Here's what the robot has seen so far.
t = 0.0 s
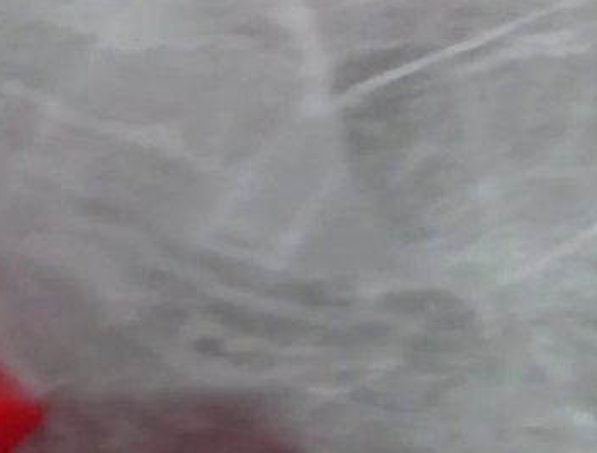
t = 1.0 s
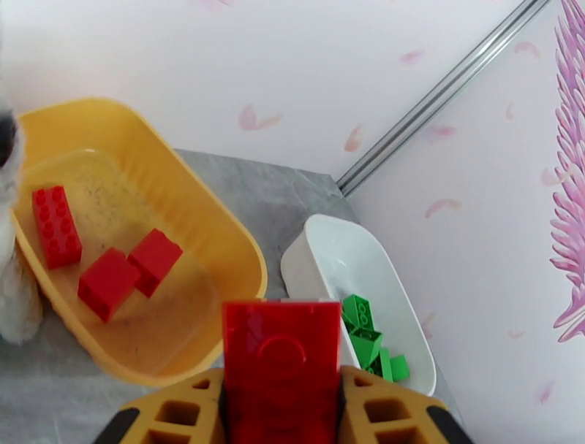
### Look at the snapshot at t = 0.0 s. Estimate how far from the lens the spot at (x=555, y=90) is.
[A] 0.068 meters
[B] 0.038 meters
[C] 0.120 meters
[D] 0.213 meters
C

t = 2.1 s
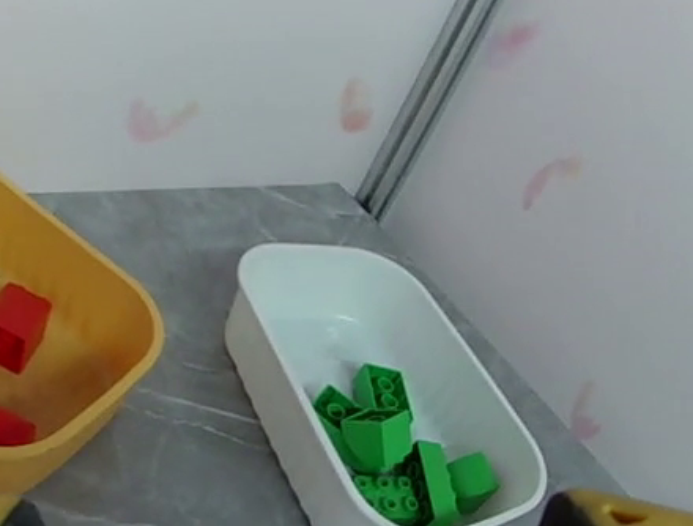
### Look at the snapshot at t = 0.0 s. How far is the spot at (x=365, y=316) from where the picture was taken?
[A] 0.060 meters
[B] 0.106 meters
B

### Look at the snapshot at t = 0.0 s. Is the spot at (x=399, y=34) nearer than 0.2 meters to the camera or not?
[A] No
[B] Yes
B

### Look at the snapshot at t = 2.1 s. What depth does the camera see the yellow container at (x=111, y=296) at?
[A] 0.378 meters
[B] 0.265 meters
A

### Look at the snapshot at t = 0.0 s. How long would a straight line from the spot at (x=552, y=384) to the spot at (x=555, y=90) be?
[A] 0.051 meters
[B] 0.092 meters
A

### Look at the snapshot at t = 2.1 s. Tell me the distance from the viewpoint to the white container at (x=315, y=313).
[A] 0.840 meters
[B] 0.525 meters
B

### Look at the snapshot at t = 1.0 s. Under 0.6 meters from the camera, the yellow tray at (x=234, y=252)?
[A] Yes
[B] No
A

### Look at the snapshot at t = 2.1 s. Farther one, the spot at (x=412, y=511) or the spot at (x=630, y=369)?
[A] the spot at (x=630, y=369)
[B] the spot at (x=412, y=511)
A

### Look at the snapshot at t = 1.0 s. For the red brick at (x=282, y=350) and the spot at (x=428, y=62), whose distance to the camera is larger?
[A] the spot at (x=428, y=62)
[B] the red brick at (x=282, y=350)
A

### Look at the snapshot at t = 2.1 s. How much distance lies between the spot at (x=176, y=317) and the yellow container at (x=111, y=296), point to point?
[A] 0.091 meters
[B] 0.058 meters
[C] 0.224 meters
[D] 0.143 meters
A

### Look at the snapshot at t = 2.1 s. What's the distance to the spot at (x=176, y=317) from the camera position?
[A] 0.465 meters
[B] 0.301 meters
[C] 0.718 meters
A

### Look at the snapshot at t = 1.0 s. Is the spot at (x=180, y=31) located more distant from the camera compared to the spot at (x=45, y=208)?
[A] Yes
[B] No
A

